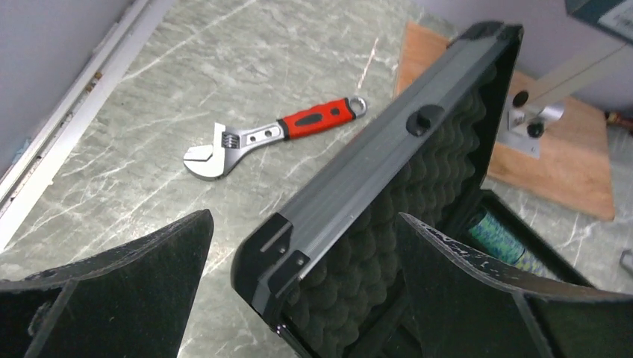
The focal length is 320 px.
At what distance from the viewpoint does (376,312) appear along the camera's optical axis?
32.7 centimetres

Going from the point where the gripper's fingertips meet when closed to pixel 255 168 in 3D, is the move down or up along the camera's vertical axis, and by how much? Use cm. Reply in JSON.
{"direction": "up", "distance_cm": 3.2}

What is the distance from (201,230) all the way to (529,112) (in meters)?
0.51

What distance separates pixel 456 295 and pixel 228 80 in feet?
1.31

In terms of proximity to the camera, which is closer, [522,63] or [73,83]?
[73,83]

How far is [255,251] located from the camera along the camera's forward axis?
0.18 meters

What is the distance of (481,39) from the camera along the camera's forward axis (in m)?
0.23

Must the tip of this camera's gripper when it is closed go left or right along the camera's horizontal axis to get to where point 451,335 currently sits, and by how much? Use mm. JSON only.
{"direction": "right", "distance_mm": 43}

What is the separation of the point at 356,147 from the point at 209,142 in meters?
0.24

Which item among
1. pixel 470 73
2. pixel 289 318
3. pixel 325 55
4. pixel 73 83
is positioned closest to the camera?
pixel 289 318

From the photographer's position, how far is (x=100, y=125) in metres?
0.36

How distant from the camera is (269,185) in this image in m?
0.40

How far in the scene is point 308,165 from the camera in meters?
0.42

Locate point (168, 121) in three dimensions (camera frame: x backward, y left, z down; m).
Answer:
(-0.379, 0.174, -0.070)

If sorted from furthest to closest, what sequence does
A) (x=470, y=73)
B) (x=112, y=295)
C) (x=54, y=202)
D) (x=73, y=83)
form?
(x=73, y=83)
(x=54, y=202)
(x=470, y=73)
(x=112, y=295)

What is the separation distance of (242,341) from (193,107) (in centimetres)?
27.5

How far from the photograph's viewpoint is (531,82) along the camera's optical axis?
1.863 feet

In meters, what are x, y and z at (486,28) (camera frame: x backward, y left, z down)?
(-0.235, -0.126, -0.112)

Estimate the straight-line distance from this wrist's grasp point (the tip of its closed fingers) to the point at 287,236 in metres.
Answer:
0.03

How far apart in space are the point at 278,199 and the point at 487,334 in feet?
1.10

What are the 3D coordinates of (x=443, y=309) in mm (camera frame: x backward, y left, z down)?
(-93, -37, 38)

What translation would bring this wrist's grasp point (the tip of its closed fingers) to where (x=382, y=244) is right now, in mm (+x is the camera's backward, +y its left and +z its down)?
(-107, -59, 33)

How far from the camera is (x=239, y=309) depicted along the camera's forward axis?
350mm

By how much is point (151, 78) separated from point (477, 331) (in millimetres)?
423

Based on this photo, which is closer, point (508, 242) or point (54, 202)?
point (54, 202)

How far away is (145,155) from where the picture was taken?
362 millimetres

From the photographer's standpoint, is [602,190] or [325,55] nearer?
[325,55]
